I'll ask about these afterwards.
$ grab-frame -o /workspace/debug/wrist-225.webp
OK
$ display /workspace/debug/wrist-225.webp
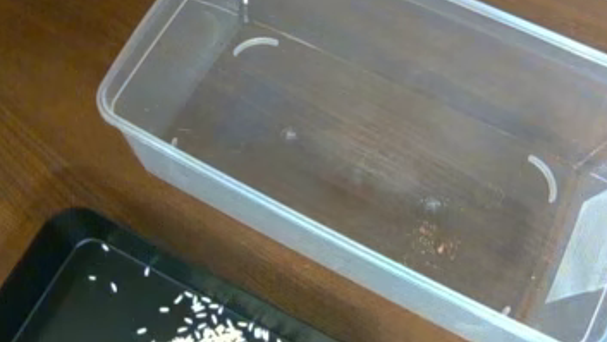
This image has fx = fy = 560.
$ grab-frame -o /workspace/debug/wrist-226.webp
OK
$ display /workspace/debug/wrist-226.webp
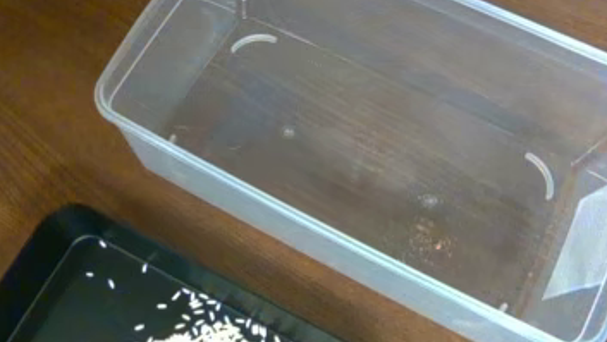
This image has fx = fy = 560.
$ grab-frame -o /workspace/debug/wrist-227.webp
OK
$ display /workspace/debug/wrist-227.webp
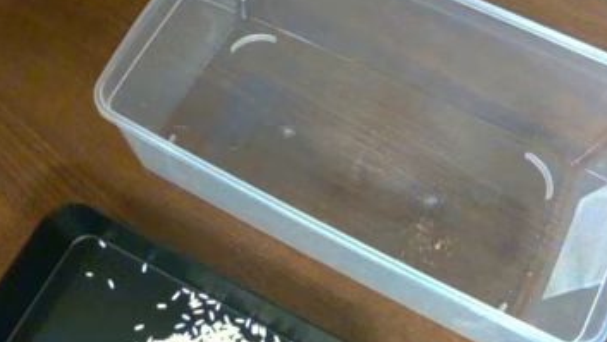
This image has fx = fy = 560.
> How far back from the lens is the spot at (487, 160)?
17.4 inches.
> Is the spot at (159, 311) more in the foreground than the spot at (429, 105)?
Yes.
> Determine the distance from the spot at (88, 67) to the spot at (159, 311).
8.5 inches.
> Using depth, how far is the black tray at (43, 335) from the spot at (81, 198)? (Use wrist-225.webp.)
4.1 inches.
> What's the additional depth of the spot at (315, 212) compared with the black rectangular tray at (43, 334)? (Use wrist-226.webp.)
2.2 inches.
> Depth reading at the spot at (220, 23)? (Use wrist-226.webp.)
17.9 inches.
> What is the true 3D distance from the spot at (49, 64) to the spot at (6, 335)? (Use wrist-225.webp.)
9.0 inches.
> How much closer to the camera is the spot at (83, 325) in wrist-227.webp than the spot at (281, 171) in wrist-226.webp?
2.5 inches.
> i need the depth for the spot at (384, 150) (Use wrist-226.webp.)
17.4 inches.
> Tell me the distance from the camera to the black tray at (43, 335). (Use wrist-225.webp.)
14.2 inches.
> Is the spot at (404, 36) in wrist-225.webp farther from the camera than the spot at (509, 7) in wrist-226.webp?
No.
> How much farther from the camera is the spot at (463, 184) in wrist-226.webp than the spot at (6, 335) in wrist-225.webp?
3.4 inches.
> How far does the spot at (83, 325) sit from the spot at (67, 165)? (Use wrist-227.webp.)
5.0 inches.
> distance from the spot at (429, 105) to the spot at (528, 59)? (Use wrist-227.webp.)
3.4 inches.
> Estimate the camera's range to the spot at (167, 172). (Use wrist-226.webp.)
15.3 inches.
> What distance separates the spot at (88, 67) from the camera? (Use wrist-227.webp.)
17.9 inches.
